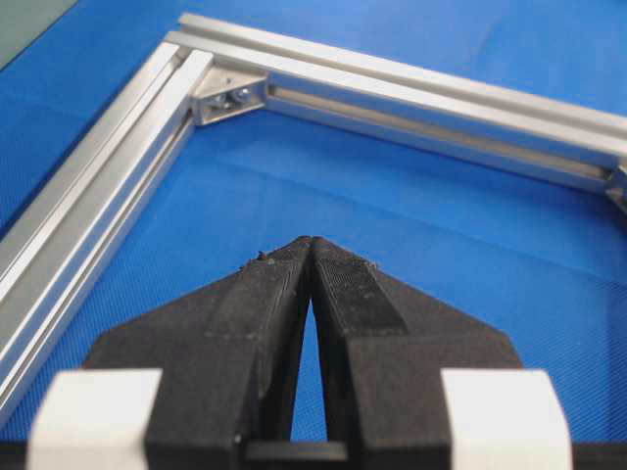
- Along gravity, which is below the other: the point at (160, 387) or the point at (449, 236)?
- The point at (449, 236).
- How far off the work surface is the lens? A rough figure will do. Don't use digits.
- Eight inches.
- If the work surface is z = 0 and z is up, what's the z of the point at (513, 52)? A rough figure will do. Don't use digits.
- Zero inches.
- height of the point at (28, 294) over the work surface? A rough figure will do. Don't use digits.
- One inch.
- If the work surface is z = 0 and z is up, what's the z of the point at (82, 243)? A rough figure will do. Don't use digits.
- One inch.
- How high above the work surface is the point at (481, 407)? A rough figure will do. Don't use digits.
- Six inches.
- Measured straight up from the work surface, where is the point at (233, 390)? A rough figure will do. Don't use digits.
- Six inches.
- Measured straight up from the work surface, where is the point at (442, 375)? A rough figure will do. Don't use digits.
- Six inches.
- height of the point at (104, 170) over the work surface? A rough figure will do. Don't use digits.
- One inch.
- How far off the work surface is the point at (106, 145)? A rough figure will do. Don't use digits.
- One inch.
